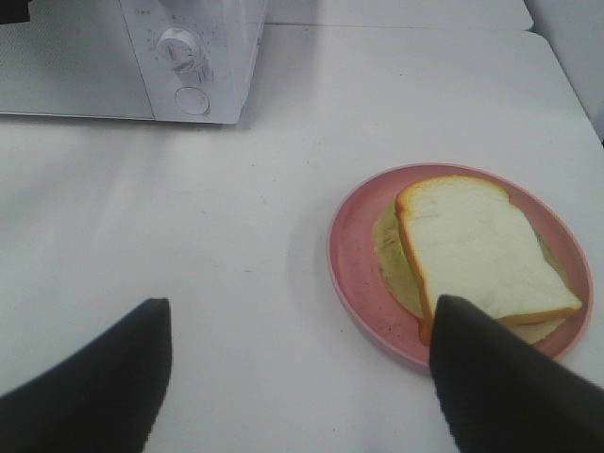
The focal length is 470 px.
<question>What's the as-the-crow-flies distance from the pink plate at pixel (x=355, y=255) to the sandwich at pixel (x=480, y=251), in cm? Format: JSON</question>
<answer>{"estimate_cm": 10.4}</answer>
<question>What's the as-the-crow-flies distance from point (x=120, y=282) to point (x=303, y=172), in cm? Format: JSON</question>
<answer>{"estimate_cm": 20.6}</answer>
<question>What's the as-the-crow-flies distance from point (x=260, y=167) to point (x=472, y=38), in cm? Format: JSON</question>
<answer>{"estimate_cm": 37.9}</answer>
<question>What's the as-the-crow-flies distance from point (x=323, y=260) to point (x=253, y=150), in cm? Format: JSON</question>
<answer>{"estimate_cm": 16.0}</answer>
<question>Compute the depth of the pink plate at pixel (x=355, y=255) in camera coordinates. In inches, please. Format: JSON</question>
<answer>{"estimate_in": 16.4}</answer>
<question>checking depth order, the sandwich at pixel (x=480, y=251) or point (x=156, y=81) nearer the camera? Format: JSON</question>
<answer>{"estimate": "sandwich at pixel (x=480, y=251)"}</answer>
